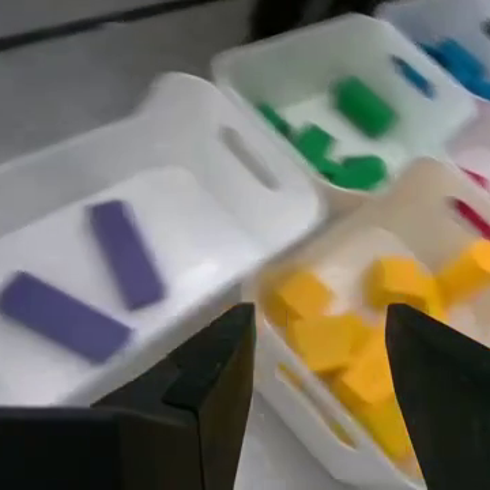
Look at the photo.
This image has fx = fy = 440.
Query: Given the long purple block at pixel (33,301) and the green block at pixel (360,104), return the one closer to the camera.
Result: Pretty sure it's the long purple block.
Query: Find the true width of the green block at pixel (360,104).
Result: Best guess: 0.035 m.
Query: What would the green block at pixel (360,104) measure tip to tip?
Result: I'd say 0.067 m.
